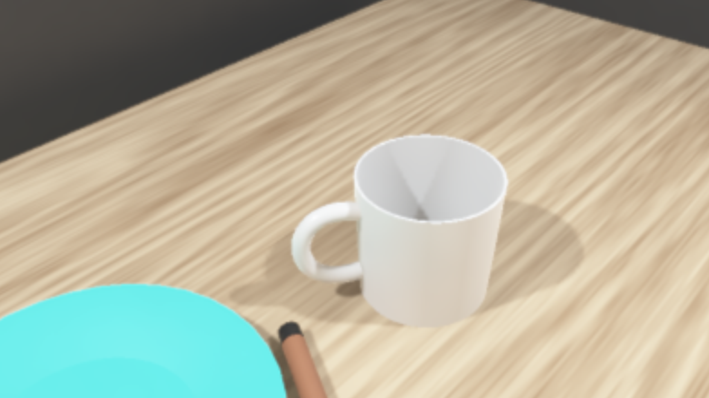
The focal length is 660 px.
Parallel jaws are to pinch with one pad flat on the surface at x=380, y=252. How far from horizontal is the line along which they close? around 2 deg
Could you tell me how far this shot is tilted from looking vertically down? around 53 deg
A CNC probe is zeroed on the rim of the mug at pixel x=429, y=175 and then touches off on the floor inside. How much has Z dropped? around 68 millimetres
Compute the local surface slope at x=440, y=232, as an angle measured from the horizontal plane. around 90 deg
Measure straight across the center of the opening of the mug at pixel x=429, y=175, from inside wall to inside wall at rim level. around 78 millimetres
